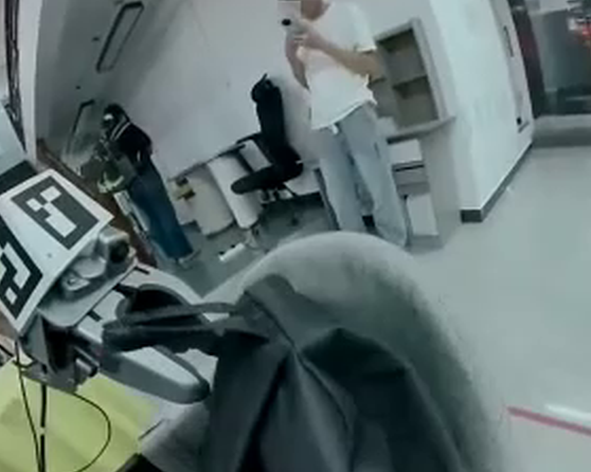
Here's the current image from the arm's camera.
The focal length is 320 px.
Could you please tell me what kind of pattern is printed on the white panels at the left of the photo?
Black and white square marker patterns
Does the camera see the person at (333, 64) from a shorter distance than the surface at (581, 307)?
No
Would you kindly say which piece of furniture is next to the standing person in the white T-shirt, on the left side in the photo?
A black office chair
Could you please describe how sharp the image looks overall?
The image looks rather soft and blurry, with little fine detail.
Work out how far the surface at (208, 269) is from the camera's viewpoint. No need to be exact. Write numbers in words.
Two hundred thirty-four centimetres
